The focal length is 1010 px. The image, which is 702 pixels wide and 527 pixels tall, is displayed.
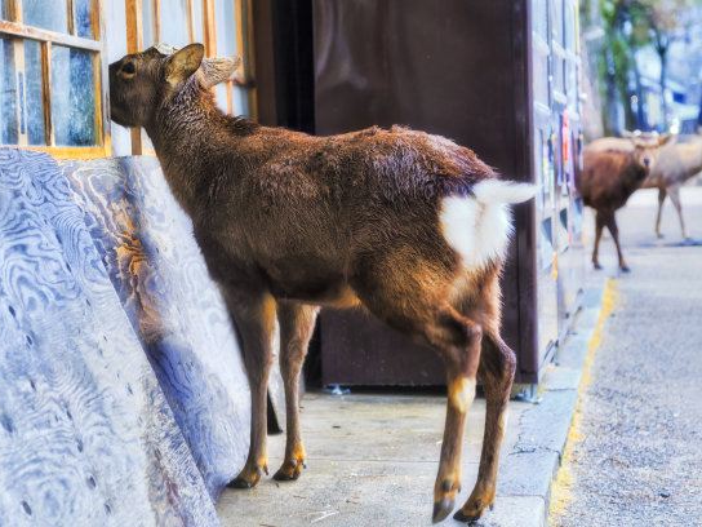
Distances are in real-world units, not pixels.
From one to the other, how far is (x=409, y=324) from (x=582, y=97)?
635 cm

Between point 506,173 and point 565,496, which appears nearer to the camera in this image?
point 565,496

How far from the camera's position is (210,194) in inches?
159

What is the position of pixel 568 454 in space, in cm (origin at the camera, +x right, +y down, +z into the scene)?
(112, 98, 520)

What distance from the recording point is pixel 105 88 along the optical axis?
437 centimetres

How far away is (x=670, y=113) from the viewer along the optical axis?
46.2 meters

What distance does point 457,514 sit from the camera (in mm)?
3798

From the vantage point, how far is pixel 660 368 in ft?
23.7

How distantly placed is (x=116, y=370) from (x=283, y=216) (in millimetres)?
1044

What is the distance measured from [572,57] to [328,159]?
4753 mm

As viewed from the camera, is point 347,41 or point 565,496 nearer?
point 565,496

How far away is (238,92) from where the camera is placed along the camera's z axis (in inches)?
230

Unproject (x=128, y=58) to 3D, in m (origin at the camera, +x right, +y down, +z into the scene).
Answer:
(-0.92, -0.84, 4.17)

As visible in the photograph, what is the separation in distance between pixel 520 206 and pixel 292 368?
186cm

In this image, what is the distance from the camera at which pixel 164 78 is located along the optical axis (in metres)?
4.15

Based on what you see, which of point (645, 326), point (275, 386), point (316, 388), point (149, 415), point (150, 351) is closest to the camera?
point (149, 415)

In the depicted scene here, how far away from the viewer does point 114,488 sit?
2.77m

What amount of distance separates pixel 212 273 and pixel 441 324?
3.40ft

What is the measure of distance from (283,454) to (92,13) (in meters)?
2.15

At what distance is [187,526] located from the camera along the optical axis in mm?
3056

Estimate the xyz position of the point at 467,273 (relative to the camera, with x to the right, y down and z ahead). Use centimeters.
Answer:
(42, 4, 367)

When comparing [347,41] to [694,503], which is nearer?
[694,503]

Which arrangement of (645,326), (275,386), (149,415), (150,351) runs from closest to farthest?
(149,415) → (150,351) → (275,386) → (645,326)
